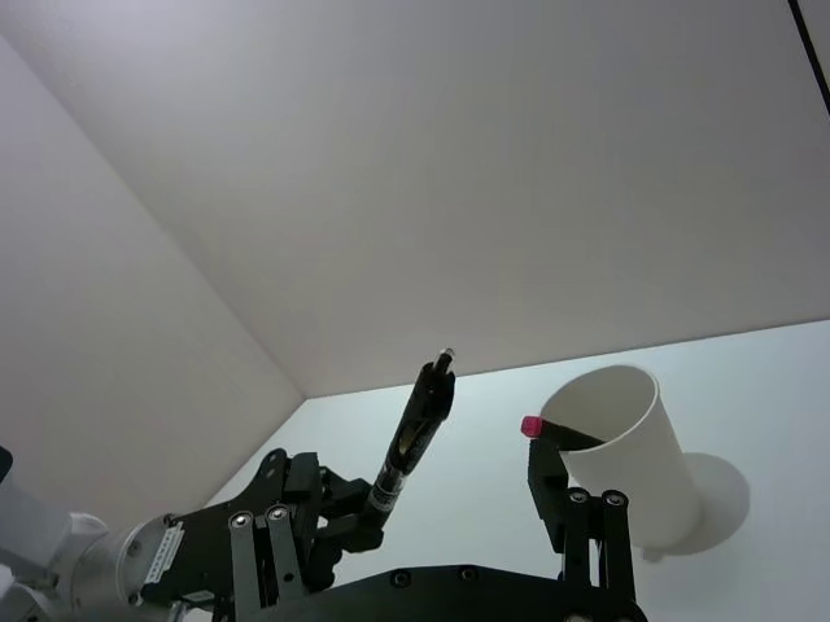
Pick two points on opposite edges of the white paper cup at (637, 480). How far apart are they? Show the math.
Actual size ≈ 13.4 cm
Opposite edges: (587, 374), (669, 546)
Apparent size = √((669 − 587)² + (546 − 374)²) = 191 px
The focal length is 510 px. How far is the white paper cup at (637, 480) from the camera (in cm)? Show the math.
Depth = focal length × actual size ÷ apparent size = 510 × 13.4 ÷ 191 = 35.8 cm
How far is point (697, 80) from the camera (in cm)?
37.7
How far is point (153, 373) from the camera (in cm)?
83.4
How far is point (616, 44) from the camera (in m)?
0.39
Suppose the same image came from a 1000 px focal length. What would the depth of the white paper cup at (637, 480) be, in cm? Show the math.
Depth = focal length × actual size ÷ apparent size = 1000 × 13.4 ÷ 191 = 70.2 cm
